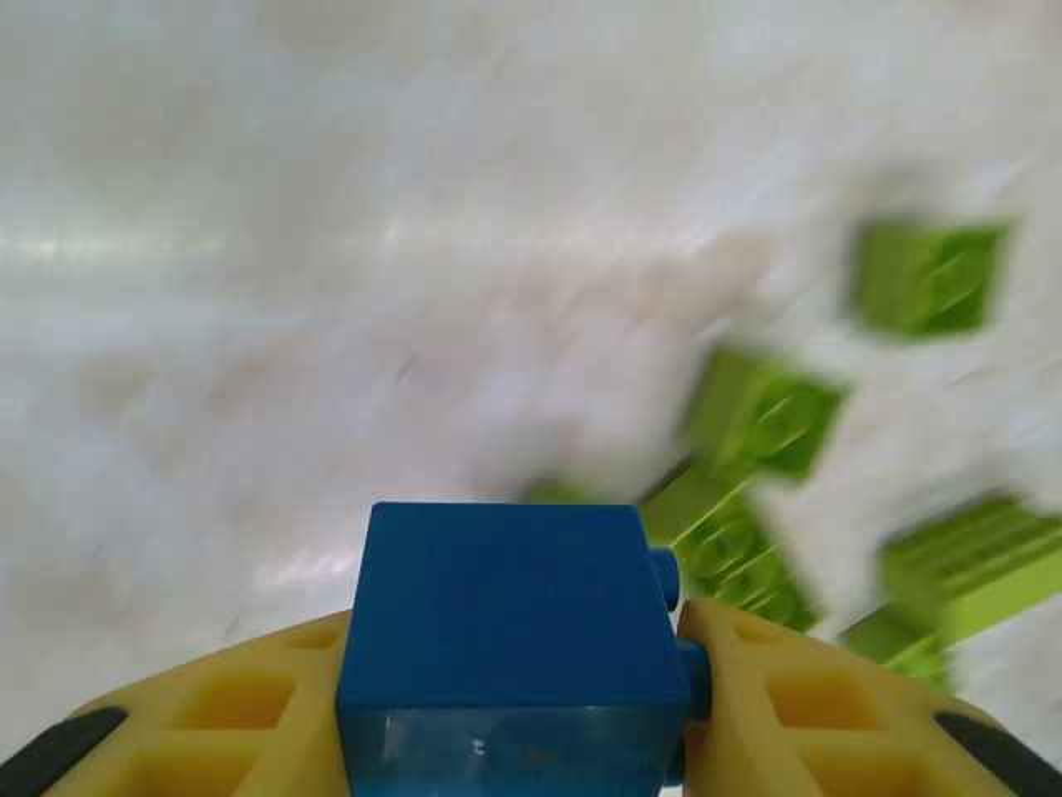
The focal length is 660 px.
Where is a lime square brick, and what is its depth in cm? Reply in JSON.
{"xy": [760, 415], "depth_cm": 17.0}
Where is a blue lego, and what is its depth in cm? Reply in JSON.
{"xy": [515, 664], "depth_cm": 6.7}
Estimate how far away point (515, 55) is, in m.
0.144
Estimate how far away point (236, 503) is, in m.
0.155
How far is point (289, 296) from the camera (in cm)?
14.5
